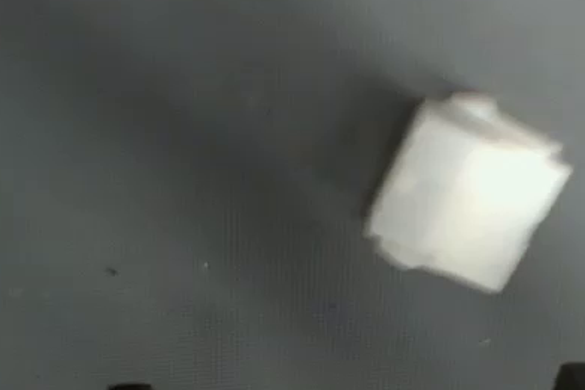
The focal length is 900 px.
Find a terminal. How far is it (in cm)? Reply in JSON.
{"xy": [470, 195], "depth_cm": 14.6}
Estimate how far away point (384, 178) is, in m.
0.16
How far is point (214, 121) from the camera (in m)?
0.15
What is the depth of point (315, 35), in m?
0.15
